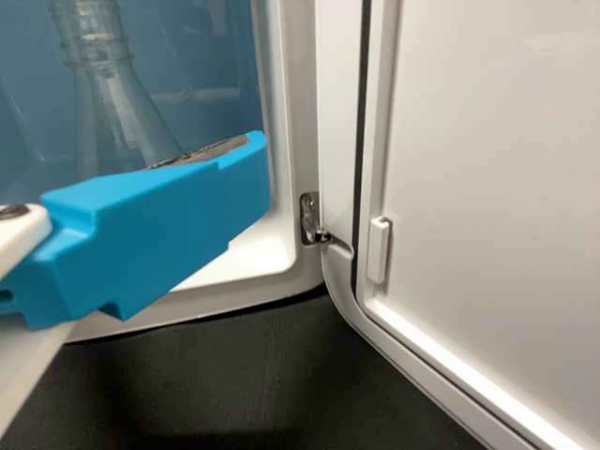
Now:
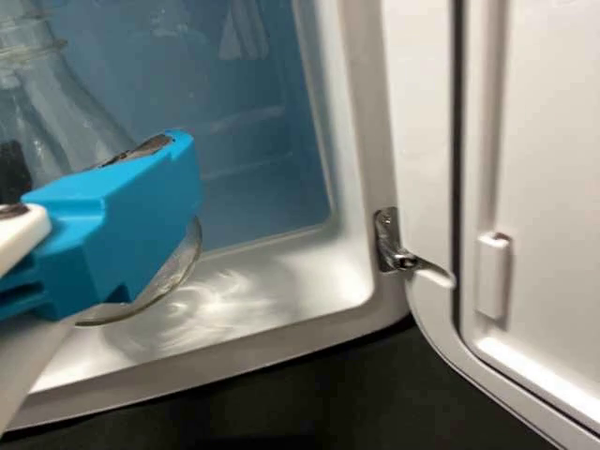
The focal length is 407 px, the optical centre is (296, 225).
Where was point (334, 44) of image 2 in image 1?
[278, 50]
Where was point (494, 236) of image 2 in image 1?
[381, 220]
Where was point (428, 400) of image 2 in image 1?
[328, 349]
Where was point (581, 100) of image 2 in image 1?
[437, 126]
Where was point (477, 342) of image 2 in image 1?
[366, 302]
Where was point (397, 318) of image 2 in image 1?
[313, 285]
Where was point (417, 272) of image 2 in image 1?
[329, 246]
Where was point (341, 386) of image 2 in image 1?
[260, 336]
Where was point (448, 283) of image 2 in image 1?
[350, 255]
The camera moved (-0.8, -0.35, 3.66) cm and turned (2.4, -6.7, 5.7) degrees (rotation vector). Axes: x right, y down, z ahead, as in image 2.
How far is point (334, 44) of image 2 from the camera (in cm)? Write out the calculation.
Same point in image 1: (278, 50)
Lens distortion: small
Without the rotation = (278, 50) rotated by (-2.4, 6.7, -5.7) degrees = (309, 70)
Parallax in y = 70 - 44 = 26 px
Pixels from centre = 70 - 225 = -155 px
Depth = (focal length * move down - pixels from centre * move ahead) / parallax = (407 * (-0.35) - (-155) * 3.66) / 26 = (-142.45 - (-567.3)) / 26 = 424.85 / 26 = 16.3 cm
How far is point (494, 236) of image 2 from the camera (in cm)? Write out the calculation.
Same point in image 1: (381, 220)
Lens distortion: small
Without the rotation = (381, 220) rotated by (-2.4, 6.7, -5.7) degrees = (432, 226)
Parallax in x = 432 - 494 = -62 px
Pixels from centre = 432 - 296 = 136 px
Depth = (focal length * move right - pixels from centre * move ahead) / parallax = (407 * (-0.8) - 136 * 3.66) / (-62) = (-325.6 - 497.76) / (-62) = -823.36 / (-62) = 13.3 cm
